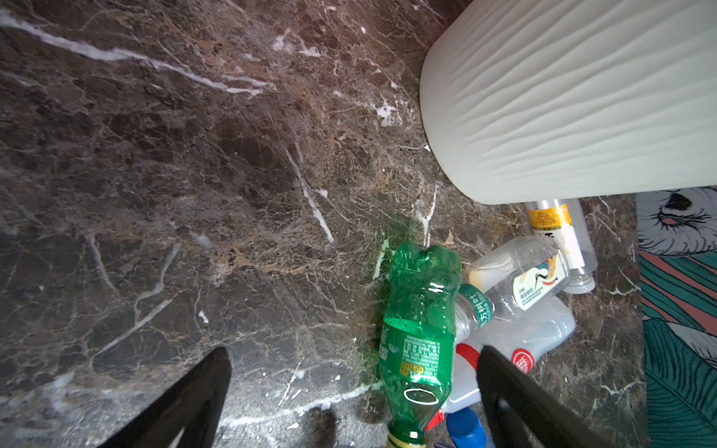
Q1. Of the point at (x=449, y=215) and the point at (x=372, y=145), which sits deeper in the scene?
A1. Of the point at (x=449, y=215) and the point at (x=372, y=145), the more distant from the viewpoint is the point at (x=449, y=215).

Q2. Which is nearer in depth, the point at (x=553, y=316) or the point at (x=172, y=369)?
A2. In the comparison between the point at (x=553, y=316) and the point at (x=172, y=369), the closer to the camera is the point at (x=172, y=369).

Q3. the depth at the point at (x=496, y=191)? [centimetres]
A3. Measured from the camera, the point at (x=496, y=191) is 27.4 centimetres away.

